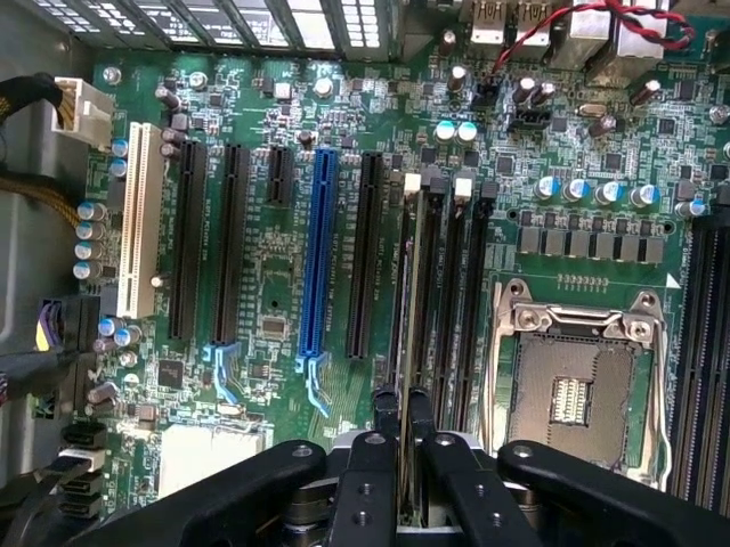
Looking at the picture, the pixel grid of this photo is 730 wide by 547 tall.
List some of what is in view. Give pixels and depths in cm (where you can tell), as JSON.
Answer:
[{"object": "CPU socket", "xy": [577, 386], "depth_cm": 19.5}, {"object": "ram", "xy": [413, 296]}]

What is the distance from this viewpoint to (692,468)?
0.191 metres

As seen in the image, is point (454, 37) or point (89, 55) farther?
point (89, 55)

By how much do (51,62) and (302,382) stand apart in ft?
0.593

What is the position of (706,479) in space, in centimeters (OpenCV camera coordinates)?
(14.7, 8.6, 19.1)

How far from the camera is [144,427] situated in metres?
0.212

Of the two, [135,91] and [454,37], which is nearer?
[454,37]

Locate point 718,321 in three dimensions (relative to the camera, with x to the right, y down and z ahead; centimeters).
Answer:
(14.8, 1.8, 18.6)

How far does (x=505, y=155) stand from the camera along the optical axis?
0.646 ft

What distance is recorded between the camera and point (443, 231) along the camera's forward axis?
198mm

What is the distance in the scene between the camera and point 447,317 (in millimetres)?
196

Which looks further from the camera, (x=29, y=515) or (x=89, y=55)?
(x=89, y=55)

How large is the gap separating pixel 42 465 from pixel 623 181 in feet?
0.965

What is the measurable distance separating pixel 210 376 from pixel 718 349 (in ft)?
0.731

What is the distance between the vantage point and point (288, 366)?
0.206m

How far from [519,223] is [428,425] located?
0.107 m

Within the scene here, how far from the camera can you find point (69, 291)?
209 millimetres

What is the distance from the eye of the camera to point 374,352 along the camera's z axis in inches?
7.99
